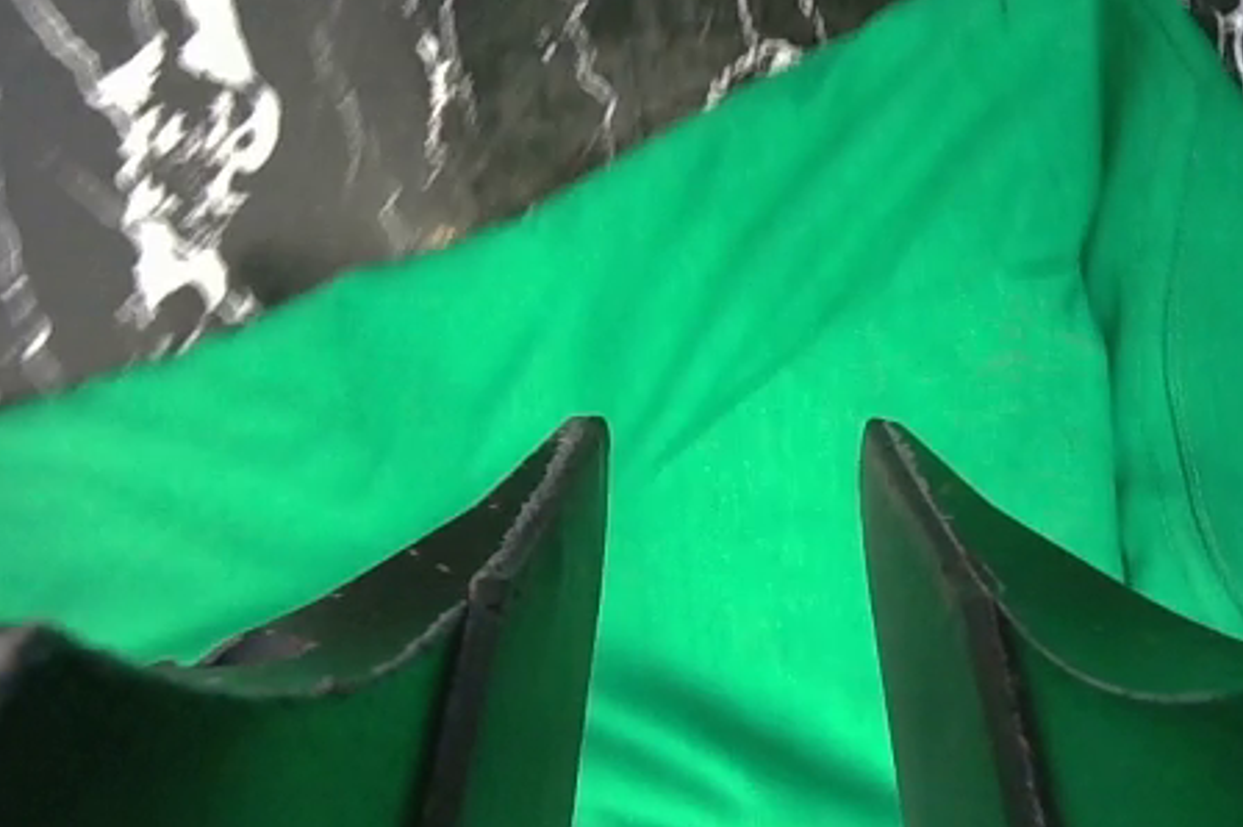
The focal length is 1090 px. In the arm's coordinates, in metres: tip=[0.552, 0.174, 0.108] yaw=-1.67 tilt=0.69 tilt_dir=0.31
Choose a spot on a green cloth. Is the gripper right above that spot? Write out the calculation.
Green cloth: pixel (983, 231)
Where the gripper would land: (867, 295)
Offset right in the picture ≈ 0.024 m
Offset up in the picture ≈ 0.015 m
Picture right, in the arm's axes = (cos(yaw), sin(yaw)) = (cos(-1.67), sin(-1.67)) = (-0.099, -0.995)
Picture up, in the arm's axes = (-sin(yaw), cos(yaw)) = (0.995, -0.099)
Move = offset right × picture right + offset up × picture up = 0.024 × (-0.099, -0.995) + 0.015 × (0.995, -0.099) = (0.013, -0.025) m
Target = tip + move = (0.552, 0.174) + (0.013, -0.025) = (0.565, 0.149) m
Distance to move = √(0.013² + (-0.025)²) = 0.028 m
Lined up (within 0.02 m)? 0.028 ≥ 0.02, so no
